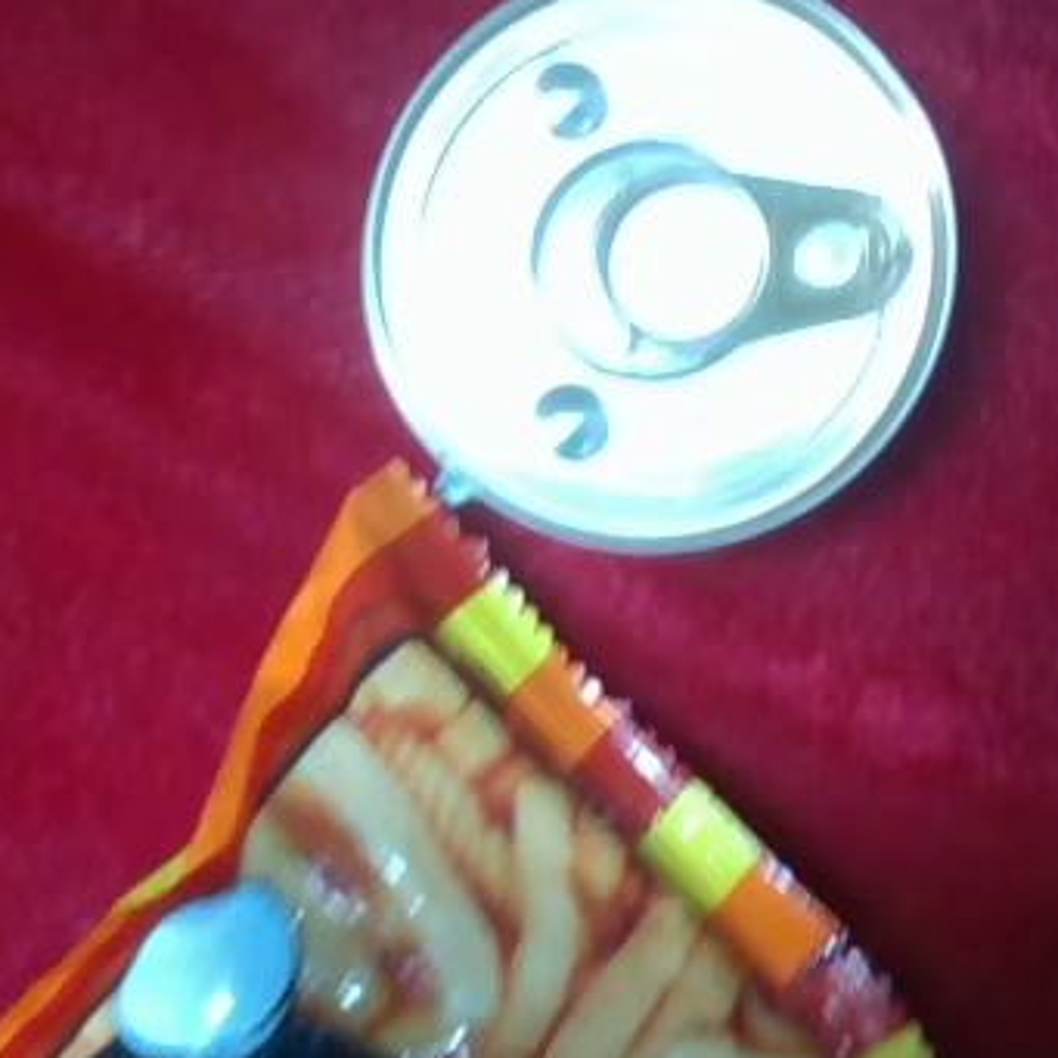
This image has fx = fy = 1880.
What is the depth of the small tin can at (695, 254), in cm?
21.0
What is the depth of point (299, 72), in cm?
25.0
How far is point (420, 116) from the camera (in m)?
0.216
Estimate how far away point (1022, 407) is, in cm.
24.3
